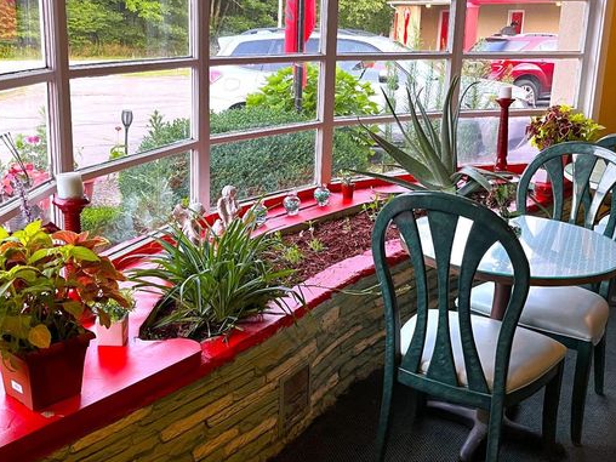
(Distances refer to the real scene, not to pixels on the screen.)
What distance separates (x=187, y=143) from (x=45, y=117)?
72cm

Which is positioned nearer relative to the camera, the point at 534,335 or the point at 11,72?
the point at 11,72

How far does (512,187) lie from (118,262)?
2.25 meters

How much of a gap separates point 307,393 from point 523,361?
0.75 metres

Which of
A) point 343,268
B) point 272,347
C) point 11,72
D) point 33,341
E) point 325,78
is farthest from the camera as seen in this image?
point 325,78

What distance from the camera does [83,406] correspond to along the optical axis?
1.63 m

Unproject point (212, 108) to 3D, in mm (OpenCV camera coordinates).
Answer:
(-375, -482, 2812)

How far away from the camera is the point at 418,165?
127 inches

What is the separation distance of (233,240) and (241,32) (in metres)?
1.02

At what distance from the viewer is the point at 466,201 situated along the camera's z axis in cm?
187

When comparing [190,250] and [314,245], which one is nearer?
[190,250]

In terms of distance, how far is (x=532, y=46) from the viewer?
4.06 meters

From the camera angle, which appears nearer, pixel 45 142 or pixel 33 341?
pixel 33 341

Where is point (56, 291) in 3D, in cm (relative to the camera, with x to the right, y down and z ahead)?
(-55, 13, 157)

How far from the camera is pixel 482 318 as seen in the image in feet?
7.52

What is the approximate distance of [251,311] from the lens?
86.6 inches

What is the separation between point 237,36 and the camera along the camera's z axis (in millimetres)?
2828

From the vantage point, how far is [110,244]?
2419 millimetres

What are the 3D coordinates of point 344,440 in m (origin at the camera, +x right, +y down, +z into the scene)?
(0.12, 0.71, 2.45)

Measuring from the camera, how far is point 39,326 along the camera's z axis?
1490 millimetres

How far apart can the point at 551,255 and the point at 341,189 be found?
4.77 ft

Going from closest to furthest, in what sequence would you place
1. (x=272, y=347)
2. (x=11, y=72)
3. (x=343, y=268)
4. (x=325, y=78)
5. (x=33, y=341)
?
(x=33, y=341), (x=11, y=72), (x=272, y=347), (x=343, y=268), (x=325, y=78)

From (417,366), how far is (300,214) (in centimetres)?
124
